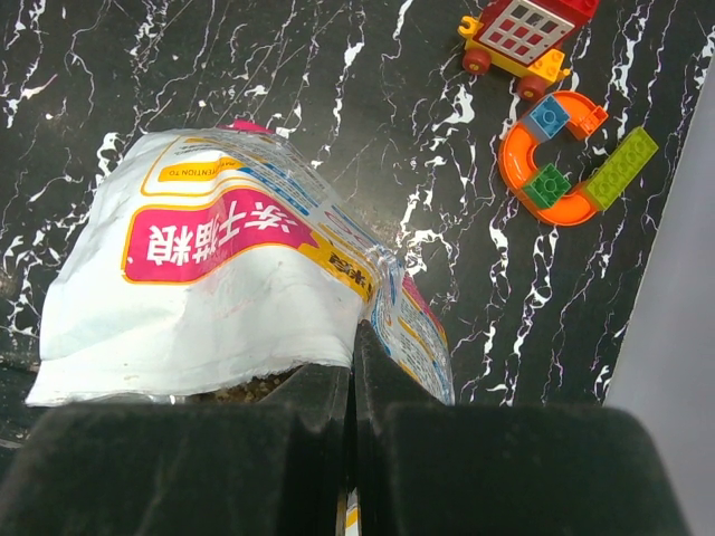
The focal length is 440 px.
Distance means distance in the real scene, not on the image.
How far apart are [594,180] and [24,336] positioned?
1.883ft

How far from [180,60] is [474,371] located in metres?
0.42

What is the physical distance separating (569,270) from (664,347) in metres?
0.13

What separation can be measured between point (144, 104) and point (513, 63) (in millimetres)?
357

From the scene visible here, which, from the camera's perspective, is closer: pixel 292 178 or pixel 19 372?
pixel 292 178

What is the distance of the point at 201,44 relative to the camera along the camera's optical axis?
0.41 m

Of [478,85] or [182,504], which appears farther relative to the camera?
[478,85]

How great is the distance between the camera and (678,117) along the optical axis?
0.49m

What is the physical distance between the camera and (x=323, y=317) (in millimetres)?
126

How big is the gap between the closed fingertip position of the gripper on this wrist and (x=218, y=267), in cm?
5.2

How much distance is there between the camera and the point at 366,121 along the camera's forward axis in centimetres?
43.8

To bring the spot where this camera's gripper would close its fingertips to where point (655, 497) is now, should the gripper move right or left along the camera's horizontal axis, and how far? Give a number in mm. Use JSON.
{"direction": "right", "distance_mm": 22}

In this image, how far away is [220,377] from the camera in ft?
0.44

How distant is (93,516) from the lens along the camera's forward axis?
29mm

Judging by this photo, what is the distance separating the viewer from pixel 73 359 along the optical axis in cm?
15.7

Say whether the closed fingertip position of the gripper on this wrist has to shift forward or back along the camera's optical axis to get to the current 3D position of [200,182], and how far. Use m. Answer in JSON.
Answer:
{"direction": "forward", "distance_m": 0.029}

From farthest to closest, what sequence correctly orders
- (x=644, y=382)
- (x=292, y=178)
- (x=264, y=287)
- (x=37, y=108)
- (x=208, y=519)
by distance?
(x=644, y=382)
(x=37, y=108)
(x=292, y=178)
(x=264, y=287)
(x=208, y=519)

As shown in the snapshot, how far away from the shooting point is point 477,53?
42.7 cm

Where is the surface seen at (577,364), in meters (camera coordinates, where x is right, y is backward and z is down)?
(0.241, -0.479, 0.101)

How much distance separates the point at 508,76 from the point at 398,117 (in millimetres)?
129

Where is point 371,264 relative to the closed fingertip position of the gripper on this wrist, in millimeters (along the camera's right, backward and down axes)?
(7, -40, -23)

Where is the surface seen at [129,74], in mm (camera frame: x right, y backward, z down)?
(-214, -404, -185)

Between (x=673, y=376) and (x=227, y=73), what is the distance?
0.54m

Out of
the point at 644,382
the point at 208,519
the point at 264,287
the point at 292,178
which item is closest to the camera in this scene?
the point at 208,519

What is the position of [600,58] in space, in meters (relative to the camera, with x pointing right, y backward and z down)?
(0.265, -0.473, -0.233)

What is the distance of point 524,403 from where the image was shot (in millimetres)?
472

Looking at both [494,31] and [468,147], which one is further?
[468,147]
